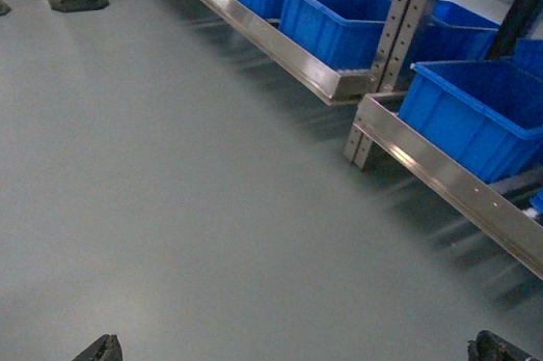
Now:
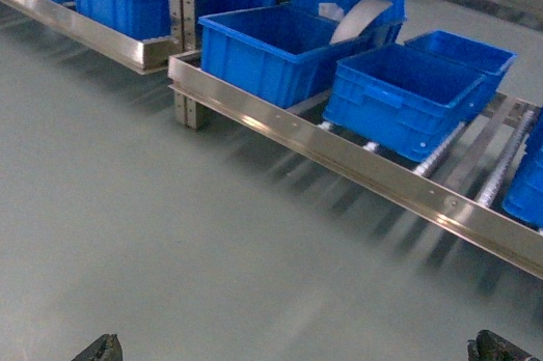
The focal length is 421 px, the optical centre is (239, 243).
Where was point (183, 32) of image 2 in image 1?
[384, 71]
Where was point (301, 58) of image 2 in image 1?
[531, 134]
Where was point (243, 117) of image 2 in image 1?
[429, 178]
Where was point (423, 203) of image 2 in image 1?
out of view
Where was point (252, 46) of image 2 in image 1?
[472, 108]
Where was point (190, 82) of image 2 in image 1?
[380, 126]
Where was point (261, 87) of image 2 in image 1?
[465, 153]
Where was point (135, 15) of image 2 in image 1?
[340, 44]
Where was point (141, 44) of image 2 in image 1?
[338, 75]
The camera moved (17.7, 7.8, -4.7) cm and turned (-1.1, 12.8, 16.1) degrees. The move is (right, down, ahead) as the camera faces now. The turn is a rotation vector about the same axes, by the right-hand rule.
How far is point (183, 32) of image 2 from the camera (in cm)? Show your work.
Match in image 1: (384, 71)
Lens distortion: small
With the camera's turn undone = (384, 71) rotated by (1.1, -12.8, -16.1) degrees = (235, 48)
Shift in x = 235 - 183 = 52 px
Pixels from centre = 235 - 239 = -4 px
Depth = (focal length * move right - pixels from centre * move ahead) / shift = (421 * 17.7 - (-4) * (-4.7)) / 52 = (7451.7 - 18.8) / 52 = 7432.9 / 52 = 142.9 cm
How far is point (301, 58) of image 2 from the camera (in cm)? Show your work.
Match in image 1: (531, 134)
Lens distortion: small
With the camera's turn undone = (531, 134) rotated by (1.1, -12.8, -16.1) degrees = (374, 81)
Shift in x = 374 - 301 = 73 px
Pixels from centre = 374 - 239 = 135 px
Depth = (focal length * move right - pixels from centre * move ahead) / shift = (421 * 17.7 - 135 * (-4.7)) / 73 = (7451.7 - (-634.5)) / 73 = 8086.2 / 73 = 110.8 cm
